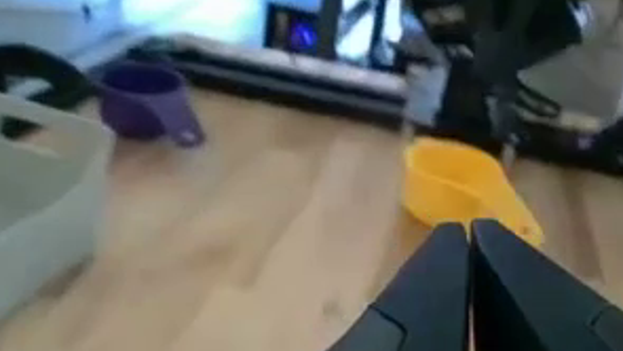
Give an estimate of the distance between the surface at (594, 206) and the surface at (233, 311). 37.6 centimetres
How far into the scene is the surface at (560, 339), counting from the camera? 6.6 centimetres
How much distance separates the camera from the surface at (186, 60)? 83.9 centimetres
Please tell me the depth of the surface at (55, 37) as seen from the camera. 351.8 centimetres
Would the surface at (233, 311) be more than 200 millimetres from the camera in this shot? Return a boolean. true
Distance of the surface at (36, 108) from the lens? 47.1 centimetres
